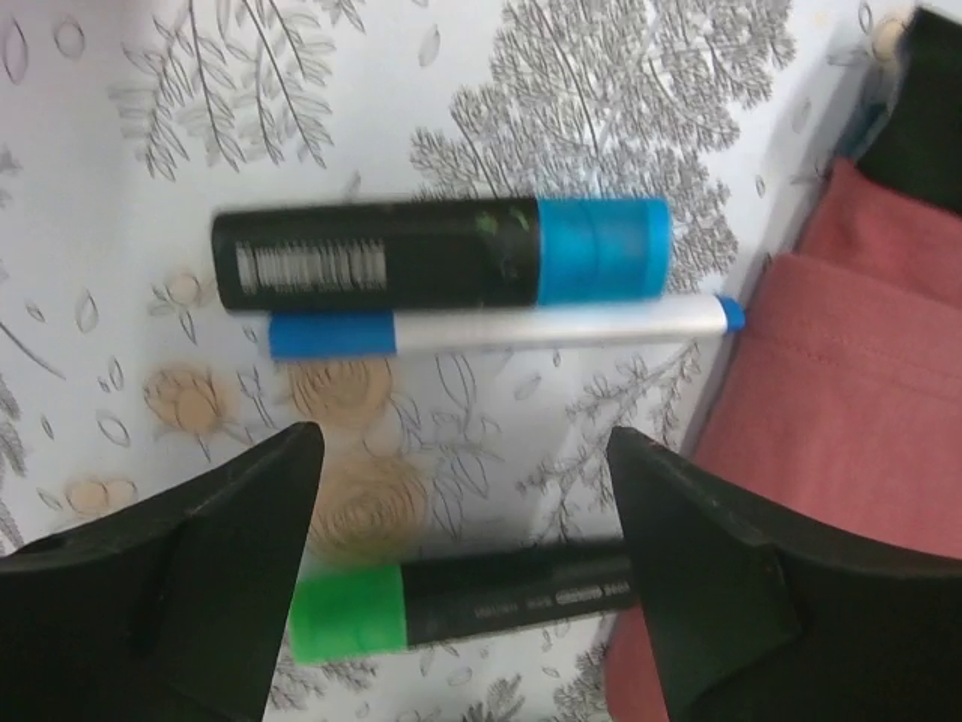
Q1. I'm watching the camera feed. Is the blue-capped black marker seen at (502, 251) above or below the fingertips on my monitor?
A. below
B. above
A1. B. above

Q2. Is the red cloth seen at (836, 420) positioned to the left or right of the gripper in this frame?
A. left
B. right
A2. B. right

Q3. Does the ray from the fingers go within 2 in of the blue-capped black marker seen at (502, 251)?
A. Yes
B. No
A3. A. Yes

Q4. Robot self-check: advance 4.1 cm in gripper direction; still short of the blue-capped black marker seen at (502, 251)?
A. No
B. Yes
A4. A. No

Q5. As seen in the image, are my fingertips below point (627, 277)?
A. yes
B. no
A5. A. yes

